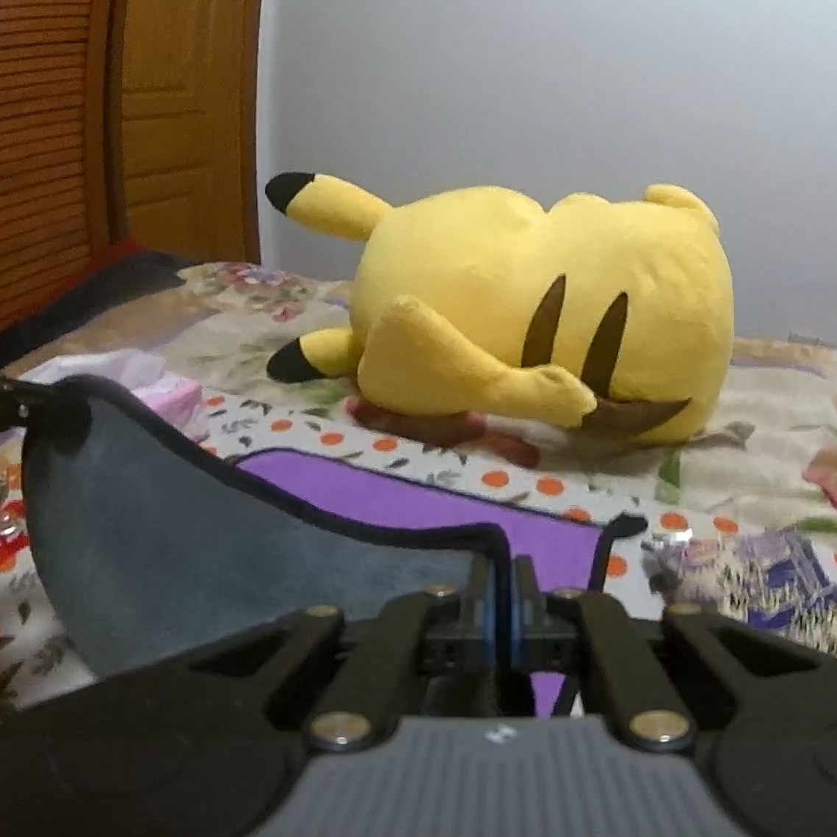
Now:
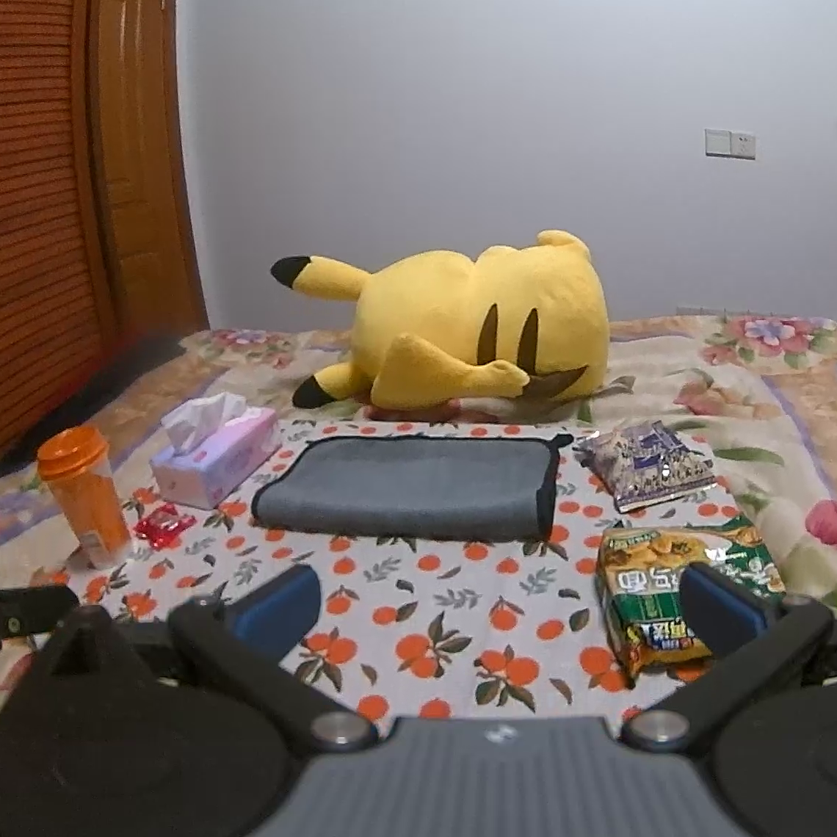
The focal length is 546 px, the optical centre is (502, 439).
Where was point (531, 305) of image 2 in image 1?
[620, 286]
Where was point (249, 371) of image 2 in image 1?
[241, 319]
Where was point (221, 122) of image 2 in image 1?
[303, 41]
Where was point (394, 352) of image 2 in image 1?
[385, 325]
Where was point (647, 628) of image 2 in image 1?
out of view
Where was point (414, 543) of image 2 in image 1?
hidden
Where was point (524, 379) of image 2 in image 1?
[588, 404]
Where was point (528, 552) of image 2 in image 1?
hidden
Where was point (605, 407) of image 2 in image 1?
[703, 466]
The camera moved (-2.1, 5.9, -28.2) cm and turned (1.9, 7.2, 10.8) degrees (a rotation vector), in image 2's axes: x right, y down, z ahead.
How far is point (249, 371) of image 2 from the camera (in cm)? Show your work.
Match in image 1: (241, 319)
Lens distortion: too large to triangulate
Depth ≈ 98.1 cm
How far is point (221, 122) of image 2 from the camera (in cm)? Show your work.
Match in image 1: (303, 41)
Lens distortion: too large to triangulate
Depth ≈ 163.1 cm
